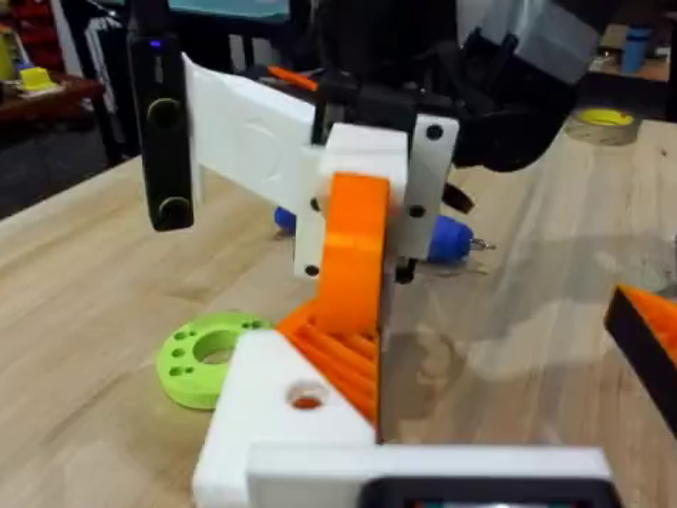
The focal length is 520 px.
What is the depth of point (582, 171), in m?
0.688
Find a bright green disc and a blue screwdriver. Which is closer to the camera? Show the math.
Bright green disc: pixel (205, 360), depth ≈ 39.5 cm
Blue screwdriver: pixel (450, 238), depth ≈ 48.1 cm
Depths: 39.5 < 48.1
Closer: bright green disc
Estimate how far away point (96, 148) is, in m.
3.035
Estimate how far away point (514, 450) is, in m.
0.126
